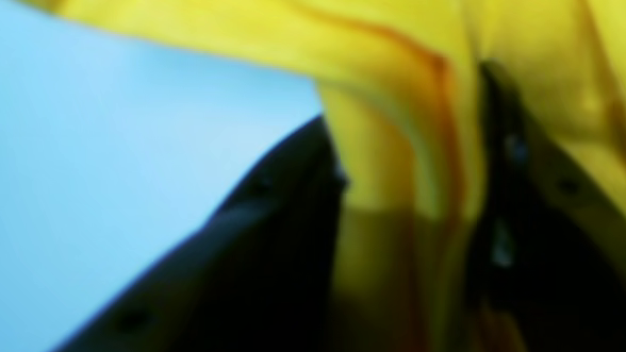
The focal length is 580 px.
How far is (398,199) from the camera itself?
0.305 feet

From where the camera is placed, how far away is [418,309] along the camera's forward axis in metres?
0.095

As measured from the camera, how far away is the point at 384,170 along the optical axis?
9.3 cm

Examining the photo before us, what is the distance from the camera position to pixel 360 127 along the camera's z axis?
93 millimetres

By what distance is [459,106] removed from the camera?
9.2cm

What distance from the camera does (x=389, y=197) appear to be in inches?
3.67

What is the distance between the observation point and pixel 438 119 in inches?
3.61

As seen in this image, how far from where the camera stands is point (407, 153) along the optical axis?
0.301 ft
